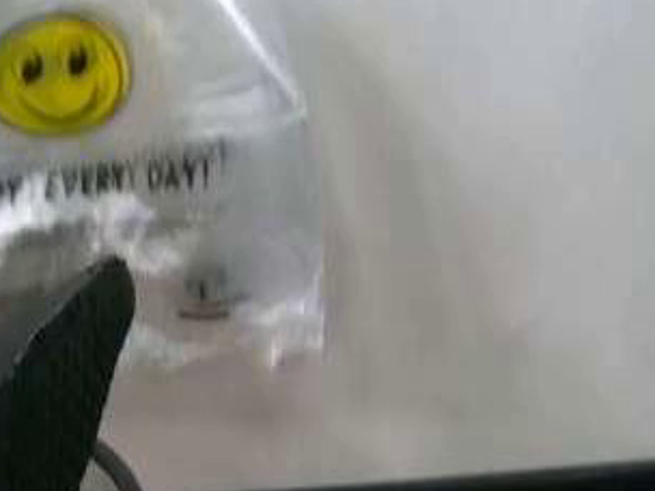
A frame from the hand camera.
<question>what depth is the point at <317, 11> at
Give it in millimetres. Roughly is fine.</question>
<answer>approx. 493 mm</answer>
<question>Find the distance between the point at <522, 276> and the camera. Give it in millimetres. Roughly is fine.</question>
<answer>approx. 550 mm</answer>
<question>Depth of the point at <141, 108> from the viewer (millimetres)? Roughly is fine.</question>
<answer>approx. 458 mm</answer>
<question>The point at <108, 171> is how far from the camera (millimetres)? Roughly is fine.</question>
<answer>approx. 479 mm</answer>
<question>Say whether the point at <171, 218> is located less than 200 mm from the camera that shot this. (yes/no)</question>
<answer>no</answer>
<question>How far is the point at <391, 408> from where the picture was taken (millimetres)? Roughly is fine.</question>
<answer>approx. 594 mm</answer>
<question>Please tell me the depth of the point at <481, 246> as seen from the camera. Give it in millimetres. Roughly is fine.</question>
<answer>approx. 543 mm</answer>
